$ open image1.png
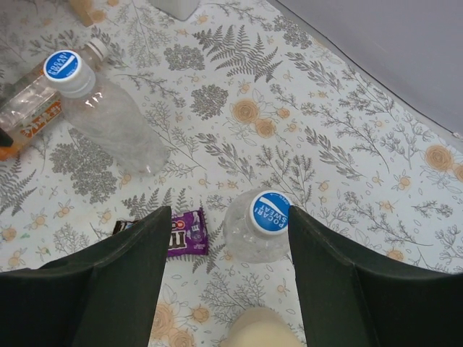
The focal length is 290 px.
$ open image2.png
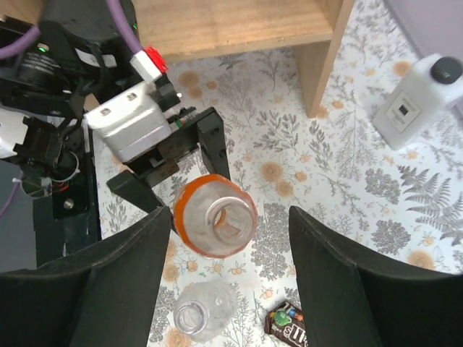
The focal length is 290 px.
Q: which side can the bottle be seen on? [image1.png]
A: Left
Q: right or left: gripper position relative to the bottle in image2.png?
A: Left
